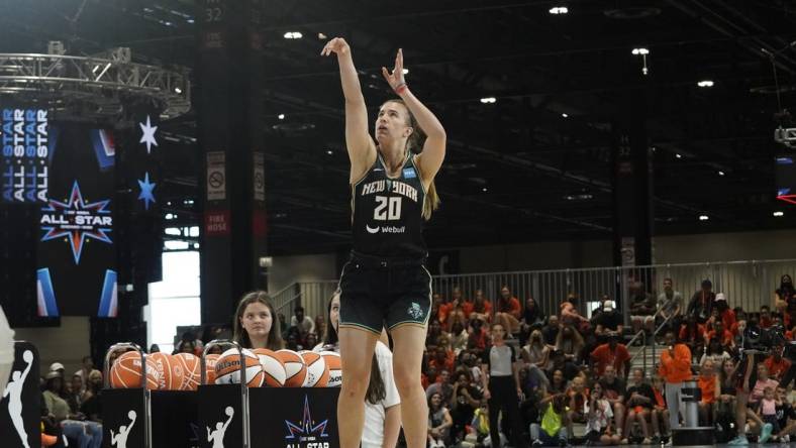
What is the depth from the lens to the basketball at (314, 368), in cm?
742.2
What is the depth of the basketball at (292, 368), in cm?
734.4
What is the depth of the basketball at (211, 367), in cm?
769.9
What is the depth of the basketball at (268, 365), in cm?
729.3
